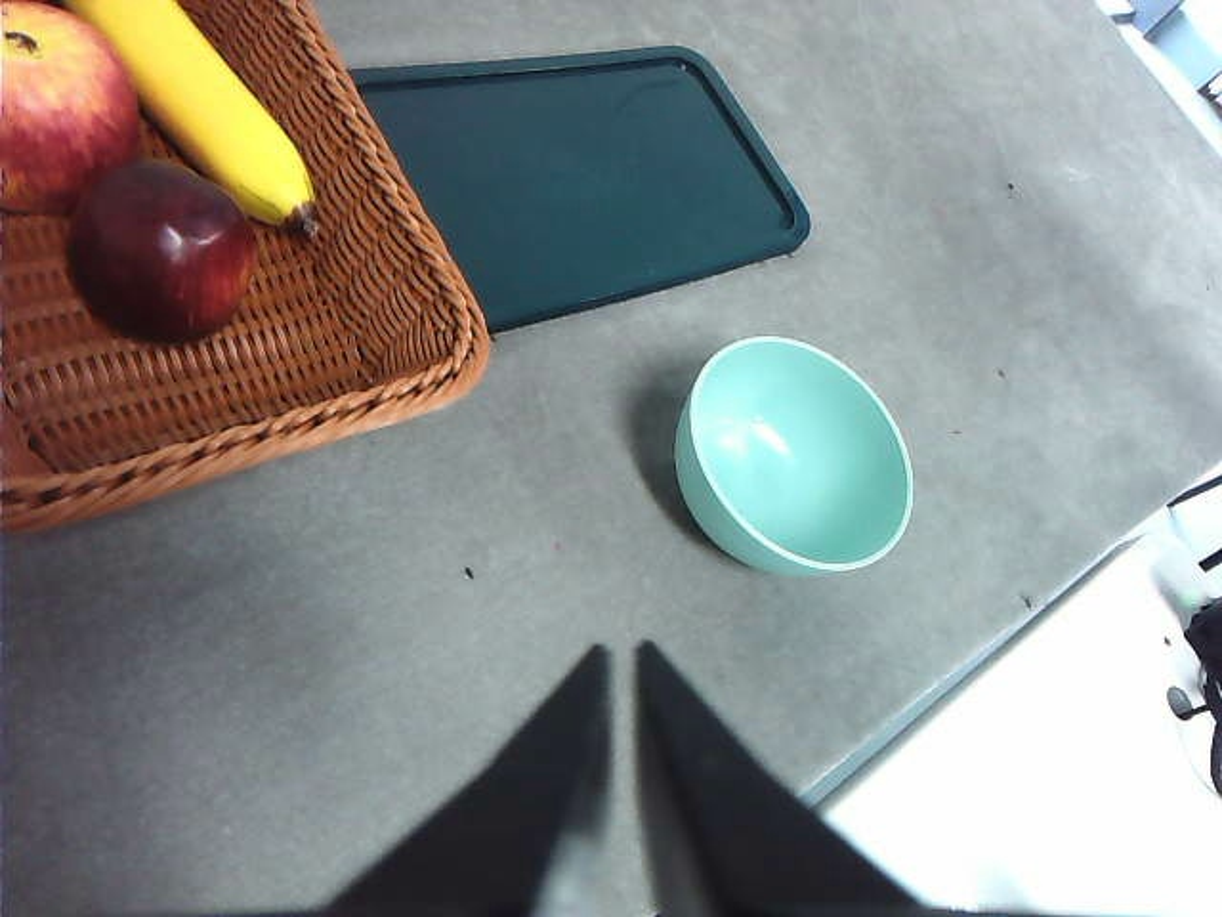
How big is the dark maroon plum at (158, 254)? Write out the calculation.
Actual span: about 6.4 cm
Edge pixels: (120, 331), (197, 176)
Span in the image = sqrt((197 - 120)^2 + (331 - 176)^2) = 173 px
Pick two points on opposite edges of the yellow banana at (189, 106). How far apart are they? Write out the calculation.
Actual span: about 3.8 cm
Edge pixels: (162, 129), (232, 70)
Span in the image = sqrt((232 - 162)^2 + (129 - 70)^2) = 92 px
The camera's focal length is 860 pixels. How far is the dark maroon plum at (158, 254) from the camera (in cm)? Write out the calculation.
Depth = focal length * actual span / span in the image = 860 * 6.4 / 173 = 31.8 cm
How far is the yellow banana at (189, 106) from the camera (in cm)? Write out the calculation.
Depth = focal length * actual span / span in the image = 860 * 3.8 / 92 = 35.5 cm
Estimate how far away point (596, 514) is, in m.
0.41
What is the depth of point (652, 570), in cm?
40.6
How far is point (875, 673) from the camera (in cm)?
43.1
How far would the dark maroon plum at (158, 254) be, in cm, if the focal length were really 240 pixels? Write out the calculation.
Depth = focal length * actual span / span in the image = 240 * 6.4 / 173 = 8.9 cm
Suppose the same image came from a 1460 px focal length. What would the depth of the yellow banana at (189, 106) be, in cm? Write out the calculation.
Depth = focal length * actual span / span in the image = 1460 * 3.8 / 92 = 60.3 cm
